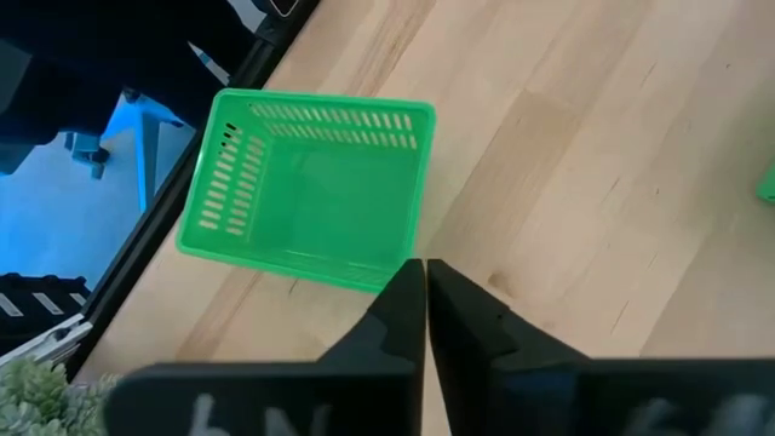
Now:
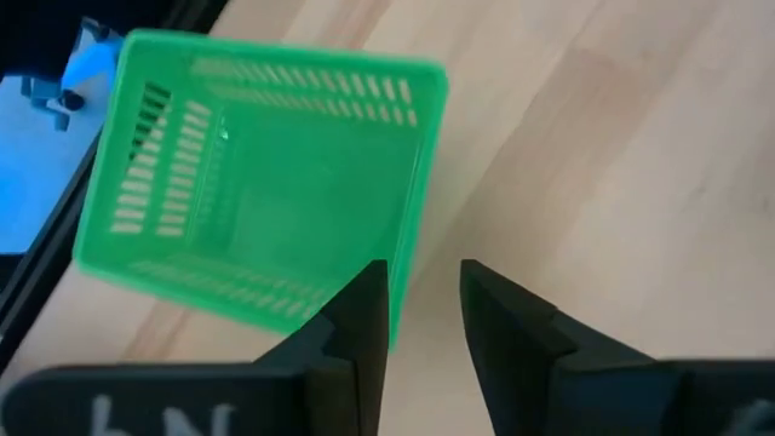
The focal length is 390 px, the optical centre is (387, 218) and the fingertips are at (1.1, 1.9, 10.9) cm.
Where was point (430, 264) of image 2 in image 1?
[426, 252]
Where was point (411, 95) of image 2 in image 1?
[411, 125]
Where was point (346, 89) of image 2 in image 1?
[368, 122]
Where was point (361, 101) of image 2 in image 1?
[377, 131]
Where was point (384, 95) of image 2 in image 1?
[394, 126]
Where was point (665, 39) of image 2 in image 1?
[583, 88]
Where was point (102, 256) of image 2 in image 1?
[194, 242]
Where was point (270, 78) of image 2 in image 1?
[314, 116]
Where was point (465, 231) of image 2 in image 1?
[450, 228]
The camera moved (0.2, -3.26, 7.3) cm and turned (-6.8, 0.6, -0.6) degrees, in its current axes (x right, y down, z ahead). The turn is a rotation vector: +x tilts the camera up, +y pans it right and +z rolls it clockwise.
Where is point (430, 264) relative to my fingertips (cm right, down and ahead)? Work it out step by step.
Match in image 1: (426, 252)
Lens distortion: small
Without the rotation = (426, 252) rotated by (6.8, -0.6, 0.6) degrees = (422, 206)
Shift in y = 206 - 264 = -58 px
Pixels from centre = 206 - 218 = -12 px
Depth = (focal length * move down - pixels from centre * move ahead) / shift = (390 * (-3.26) - (-12) * 7.3) / (-58) = (-1271.4 - (-87.6)) / (-58) = -1183.8 / (-58) = 20.4 cm
Right of the camera = (x - centre x) * depth / focal length = (430 - 387) * 20.4 / 390 = 2.2 cm
Down from the camera = (y - centre y) * depth / focal length = (264 - 218) * 20.4 / 390 = 2.4 cm
From the fingertips = (right, down, depth) - fingertips = (2.2, 2.4, 20.4) - (1.1, 1.9, 10.9) = (1.1, 0.5, 9.5) cm
Is that point where the fingertips would close? no
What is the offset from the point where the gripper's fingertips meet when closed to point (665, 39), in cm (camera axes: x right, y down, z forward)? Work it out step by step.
Match in image 1: (583, 88)
Lens distortion: small
Without the rotation = (583, 88) rotated by (6.8, -0.6, 0.6) degrees = (589, 37)
Shift in x = 589 - 665 = -76 px
Pixels from centre = 589 - 387 = 202 px
Depth = (focal length * move right - pixels from centre * move ahead) / shift = (390 * 0.2 - 202 * 7.3) / (-76) = (78 - 1474.6) / (-76) = -1396.6 / (-76) = 18.4 cm
Right of the camera ≈ 13.4 cm
Down from the camera ≈ -8.5 cm
From the fingertips = (right, down, depth) - fingertips = (13.4, -8.5, 18.4) - (1.1, 1.9, 10.9) = (12.3, -10.4, 7.5) cm
Is that point where the fingertips would close? no
